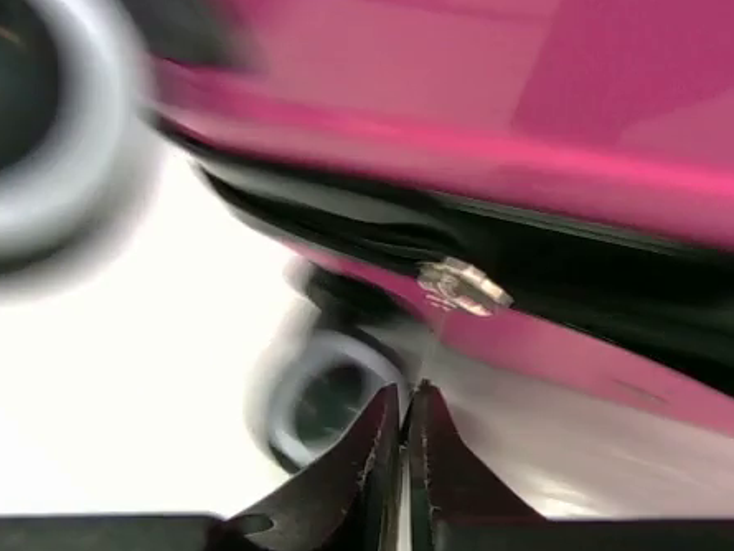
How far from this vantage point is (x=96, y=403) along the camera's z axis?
1.063 ft

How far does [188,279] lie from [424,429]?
10.07 inches

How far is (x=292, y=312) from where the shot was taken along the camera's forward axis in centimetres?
29.8

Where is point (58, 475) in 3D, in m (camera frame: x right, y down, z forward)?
(-0.142, 0.093, 0.309)

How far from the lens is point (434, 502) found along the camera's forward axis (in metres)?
0.081

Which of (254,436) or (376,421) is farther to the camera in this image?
(254,436)

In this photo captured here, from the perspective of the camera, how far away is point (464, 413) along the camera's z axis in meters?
0.243

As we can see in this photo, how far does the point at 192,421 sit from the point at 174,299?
7.1cm

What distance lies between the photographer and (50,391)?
0.340 metres

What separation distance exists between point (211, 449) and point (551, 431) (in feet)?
0.481

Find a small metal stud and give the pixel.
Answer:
[462,286]

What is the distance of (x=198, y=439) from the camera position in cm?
29.0

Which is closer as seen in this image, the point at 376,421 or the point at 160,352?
the point at 376,421

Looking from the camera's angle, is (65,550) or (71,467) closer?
(65,550)

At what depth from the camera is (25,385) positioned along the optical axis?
0.349 metres

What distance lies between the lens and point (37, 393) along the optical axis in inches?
13.52

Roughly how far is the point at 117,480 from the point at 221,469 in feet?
0.176

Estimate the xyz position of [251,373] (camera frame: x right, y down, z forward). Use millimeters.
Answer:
(-51, 44, 294)
